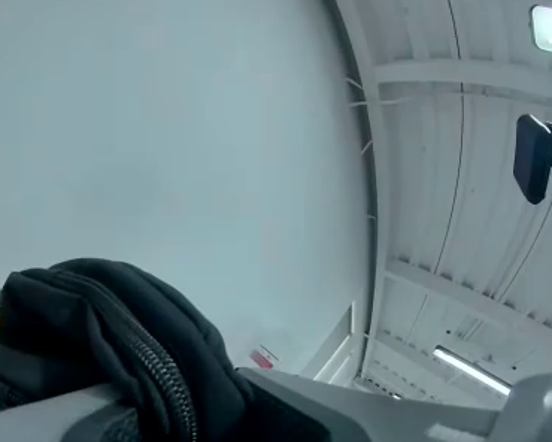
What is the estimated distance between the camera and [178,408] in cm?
6.0

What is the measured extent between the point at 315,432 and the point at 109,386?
7.9 cm

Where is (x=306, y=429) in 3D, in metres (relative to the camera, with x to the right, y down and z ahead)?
(0.015, 0.067, 0.057)

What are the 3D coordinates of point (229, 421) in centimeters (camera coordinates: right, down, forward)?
(-1.4, 8.0, 6.7)

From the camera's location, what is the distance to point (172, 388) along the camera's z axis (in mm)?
61

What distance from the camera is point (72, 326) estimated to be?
0.197ft

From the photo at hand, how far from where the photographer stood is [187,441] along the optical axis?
0.057 metres

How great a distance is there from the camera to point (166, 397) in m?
0.059

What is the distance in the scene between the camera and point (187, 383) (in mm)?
67

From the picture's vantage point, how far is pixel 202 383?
6.8 cm

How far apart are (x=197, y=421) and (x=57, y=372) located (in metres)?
0.068

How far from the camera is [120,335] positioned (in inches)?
2.44

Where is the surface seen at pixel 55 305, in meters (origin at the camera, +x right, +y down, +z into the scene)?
(-0.091, 0.033, 0.061)

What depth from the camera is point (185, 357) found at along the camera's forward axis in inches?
2.75
